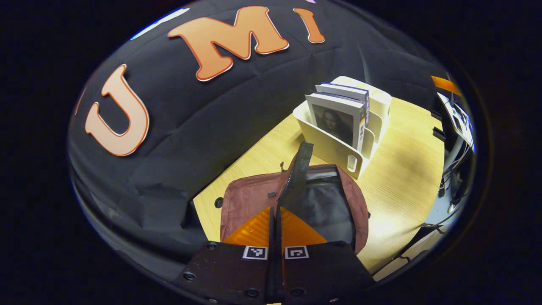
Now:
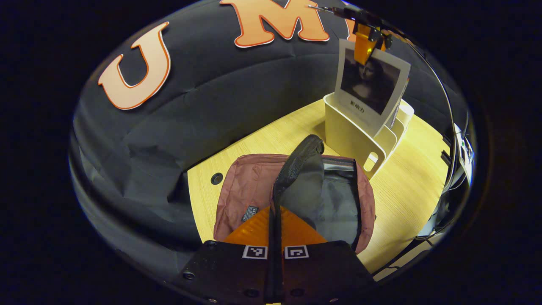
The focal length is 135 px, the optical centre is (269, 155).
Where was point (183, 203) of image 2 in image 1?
[195, 227]
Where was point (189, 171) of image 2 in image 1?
[194, 199]
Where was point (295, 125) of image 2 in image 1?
[280, 139]
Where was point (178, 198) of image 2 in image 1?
[190, 223]
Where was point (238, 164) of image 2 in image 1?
[231, 189]
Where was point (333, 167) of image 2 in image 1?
[315, 176]
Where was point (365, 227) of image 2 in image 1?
[359, 226]
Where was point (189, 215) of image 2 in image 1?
[203, 237]
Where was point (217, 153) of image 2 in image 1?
[214, 179]
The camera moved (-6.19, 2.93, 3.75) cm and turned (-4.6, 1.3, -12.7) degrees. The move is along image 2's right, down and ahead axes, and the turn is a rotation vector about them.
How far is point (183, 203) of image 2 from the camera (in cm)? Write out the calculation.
Match in image 1: (195, 227)
Lens distortion: too large to triangulate
Depth by eye ≈ 46.7 cm
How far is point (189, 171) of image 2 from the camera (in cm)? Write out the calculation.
Match in image 1: (194, 199)
Lens distortion: too large to triangulate
Depth by eye ≈ 56.0 cm
